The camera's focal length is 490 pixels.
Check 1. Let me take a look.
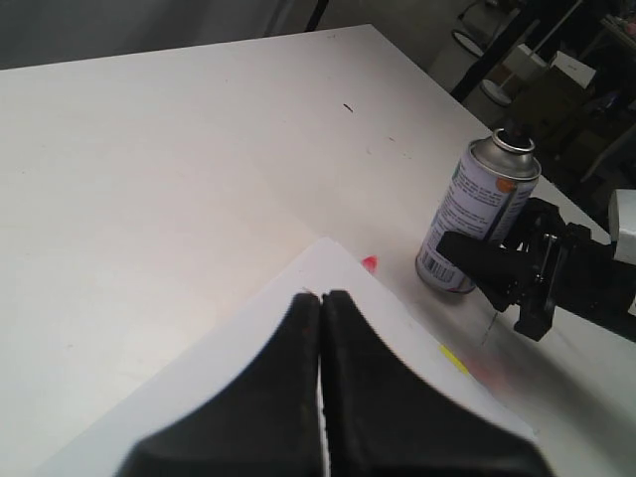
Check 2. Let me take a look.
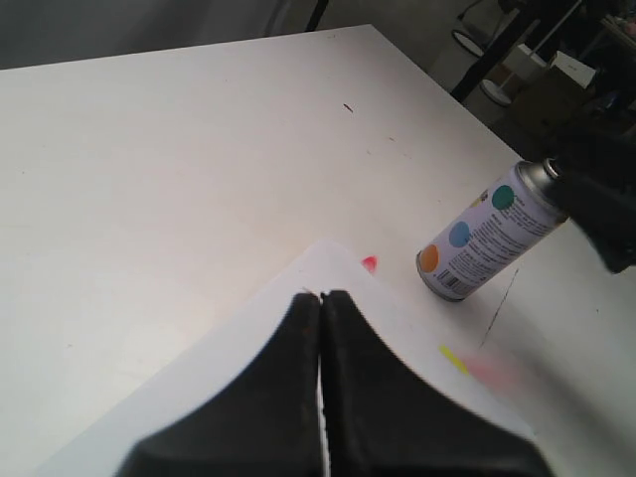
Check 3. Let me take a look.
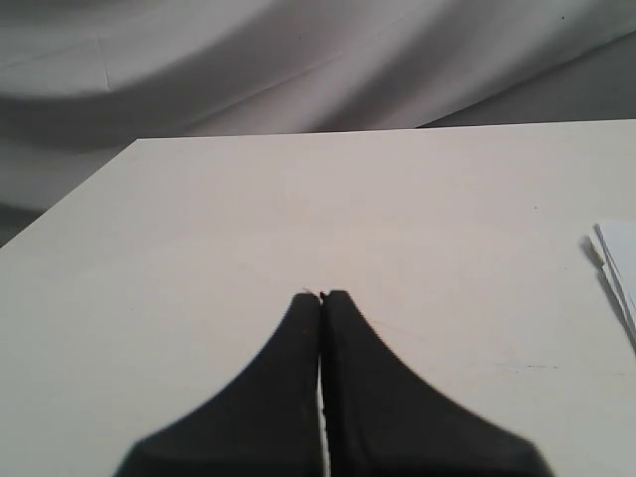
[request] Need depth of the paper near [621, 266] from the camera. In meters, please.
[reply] 0.354 m
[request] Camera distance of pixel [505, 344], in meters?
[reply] 0.325 m
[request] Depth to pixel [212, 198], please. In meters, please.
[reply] 0.550 m
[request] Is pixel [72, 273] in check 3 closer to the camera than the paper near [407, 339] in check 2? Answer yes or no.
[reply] no
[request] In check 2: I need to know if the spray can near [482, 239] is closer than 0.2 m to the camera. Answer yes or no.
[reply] no
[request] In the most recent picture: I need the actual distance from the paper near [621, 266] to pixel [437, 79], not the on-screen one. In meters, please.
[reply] 0.440 m
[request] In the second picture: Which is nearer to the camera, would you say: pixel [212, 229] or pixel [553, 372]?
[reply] pixel [212, 229]
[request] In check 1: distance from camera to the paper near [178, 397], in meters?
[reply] 0.275 m
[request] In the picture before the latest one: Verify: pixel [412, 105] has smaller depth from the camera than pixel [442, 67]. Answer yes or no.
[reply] yes
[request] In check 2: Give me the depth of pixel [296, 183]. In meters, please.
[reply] 0.460 m
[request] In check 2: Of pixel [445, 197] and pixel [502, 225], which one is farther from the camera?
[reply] pixel [445, 197]
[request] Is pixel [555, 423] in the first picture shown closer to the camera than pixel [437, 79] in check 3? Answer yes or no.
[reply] yes
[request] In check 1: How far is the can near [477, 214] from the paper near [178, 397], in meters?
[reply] 0.245 m
